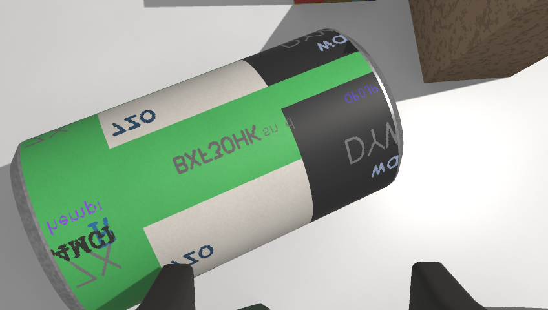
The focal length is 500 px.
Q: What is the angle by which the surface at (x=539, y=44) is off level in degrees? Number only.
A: 90
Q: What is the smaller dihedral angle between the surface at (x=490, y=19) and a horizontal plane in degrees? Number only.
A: 90
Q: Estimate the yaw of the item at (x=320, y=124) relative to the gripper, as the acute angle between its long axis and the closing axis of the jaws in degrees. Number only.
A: 24
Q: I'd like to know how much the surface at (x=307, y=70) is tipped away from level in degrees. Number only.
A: 24
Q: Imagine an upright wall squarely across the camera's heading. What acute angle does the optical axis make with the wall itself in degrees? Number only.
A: 15
